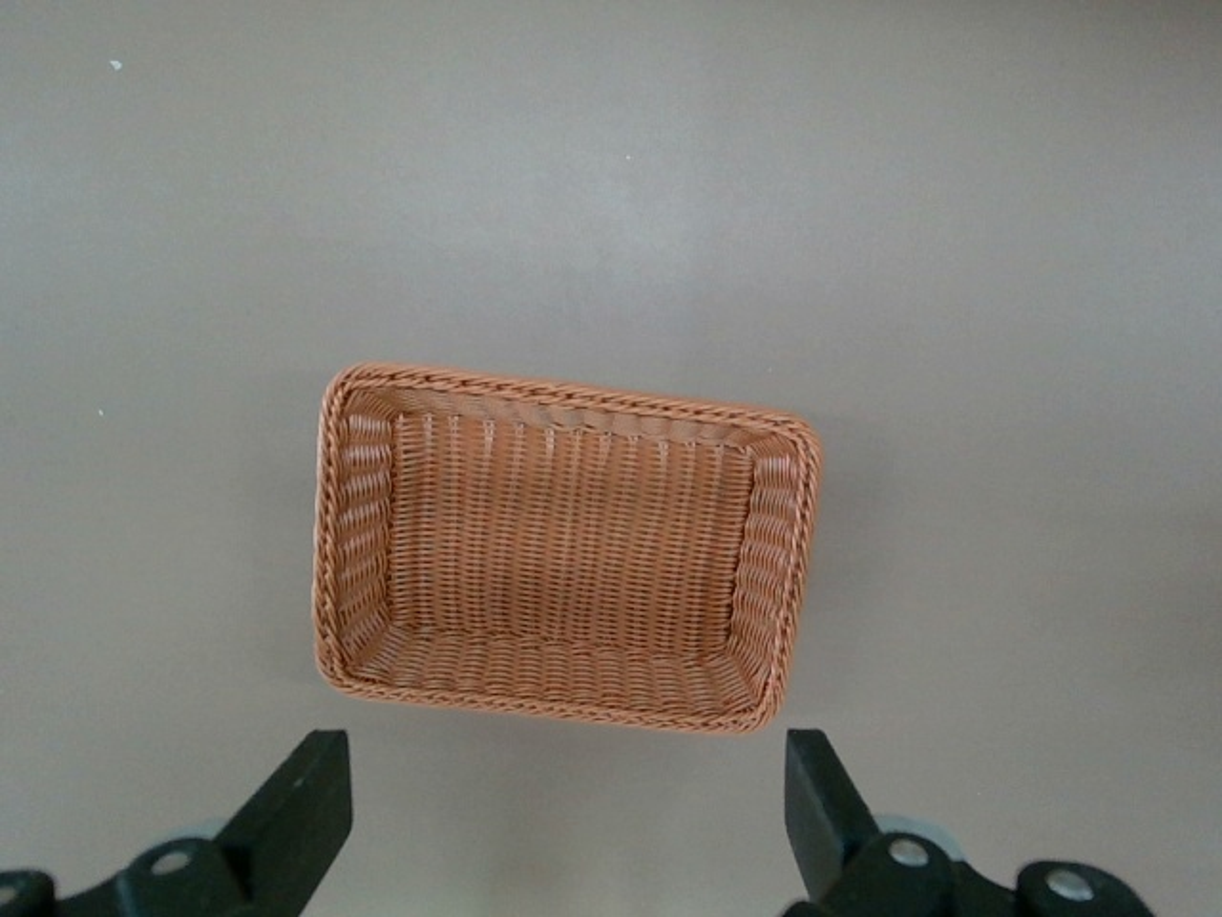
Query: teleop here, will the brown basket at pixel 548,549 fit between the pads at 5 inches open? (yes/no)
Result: No
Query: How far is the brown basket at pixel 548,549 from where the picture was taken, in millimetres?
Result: ~575 millimetres
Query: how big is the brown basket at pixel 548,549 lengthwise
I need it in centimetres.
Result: ~34.1 centimetres
